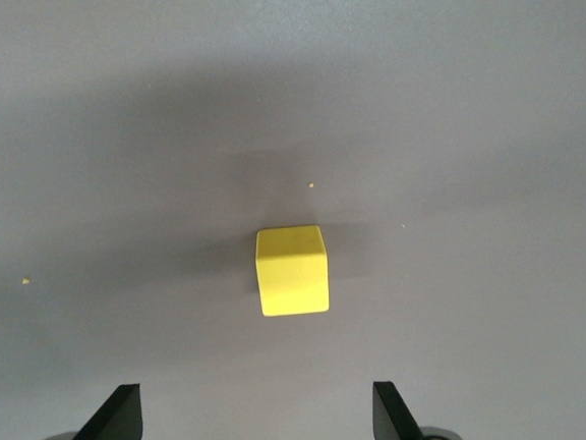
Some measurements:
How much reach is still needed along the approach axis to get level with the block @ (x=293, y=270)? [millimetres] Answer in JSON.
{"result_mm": 117}

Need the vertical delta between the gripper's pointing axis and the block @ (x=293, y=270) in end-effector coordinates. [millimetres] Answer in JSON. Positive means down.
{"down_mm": -29}

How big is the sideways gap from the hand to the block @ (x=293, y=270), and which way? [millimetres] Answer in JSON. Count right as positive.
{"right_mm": 19}

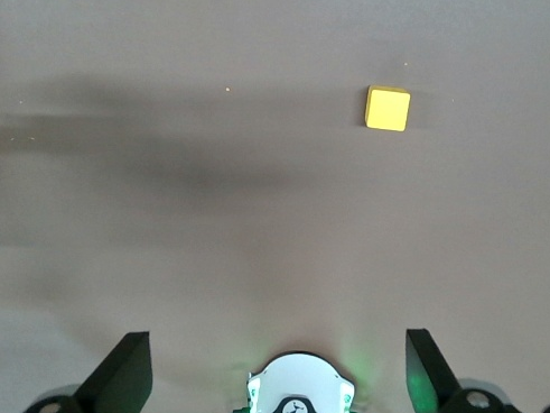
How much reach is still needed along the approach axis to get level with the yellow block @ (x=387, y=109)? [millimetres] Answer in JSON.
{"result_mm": 410}

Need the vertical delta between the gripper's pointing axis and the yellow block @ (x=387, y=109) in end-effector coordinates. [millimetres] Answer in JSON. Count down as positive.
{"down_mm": -104}

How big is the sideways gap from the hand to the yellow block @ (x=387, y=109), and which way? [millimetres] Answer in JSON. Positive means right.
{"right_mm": 117}

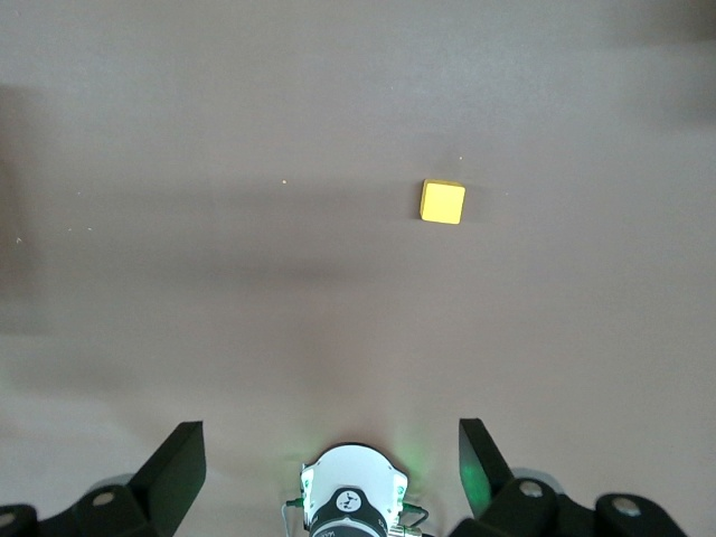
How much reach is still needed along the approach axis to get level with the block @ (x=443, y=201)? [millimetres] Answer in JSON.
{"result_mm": 415}

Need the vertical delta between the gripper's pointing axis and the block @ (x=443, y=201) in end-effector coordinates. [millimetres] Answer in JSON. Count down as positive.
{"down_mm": -102}

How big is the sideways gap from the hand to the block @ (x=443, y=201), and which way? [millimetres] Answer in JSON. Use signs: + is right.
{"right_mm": 123}

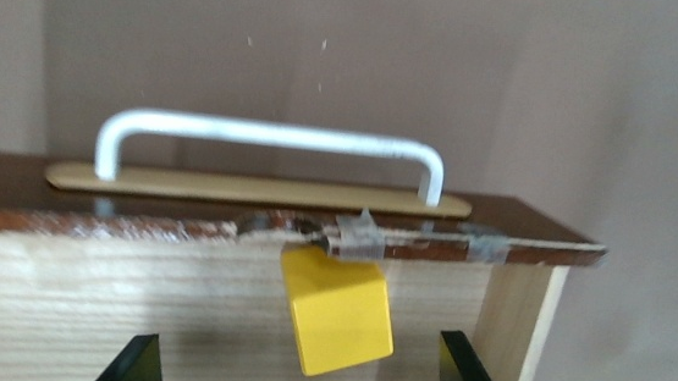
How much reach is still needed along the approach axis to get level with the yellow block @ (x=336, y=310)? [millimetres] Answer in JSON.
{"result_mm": 59}

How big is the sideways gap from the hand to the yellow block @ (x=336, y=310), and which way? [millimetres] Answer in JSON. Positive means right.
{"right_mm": 13}

